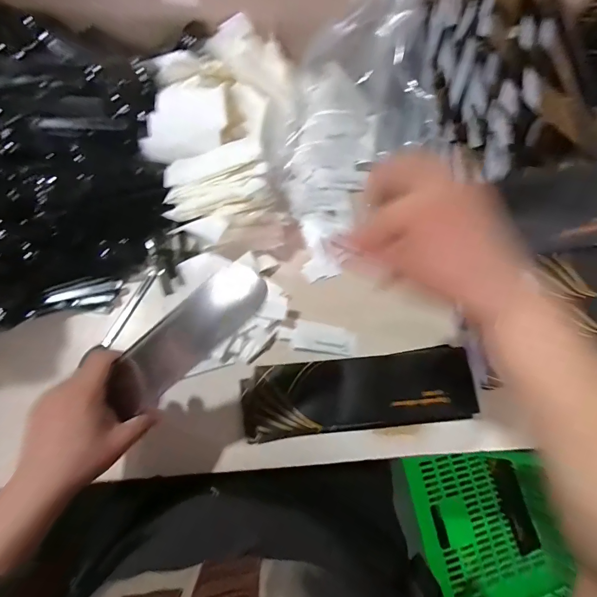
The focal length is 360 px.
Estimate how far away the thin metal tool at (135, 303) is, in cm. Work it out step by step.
Edge pixels: (158, 269), (103, 347)
True size across the view ≈ 13.2 cm
Size in the image = √((158 - 103)² + (347 - 269)²) = 95 px
Distance = focal length × true size / size in the image = 360 × 13.2 / 95 = 50.0 cm
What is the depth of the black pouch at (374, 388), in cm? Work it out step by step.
Edge pixels: (241, 407), (473, 379)
True size across the view ≈ 29.9 cm
Size in the image = √((473 - 241)² + (407 - 379)²) = 234 px
Distance = focal length × true size / size in the image = 360 × 29.9 / 234 = 46.0 cm
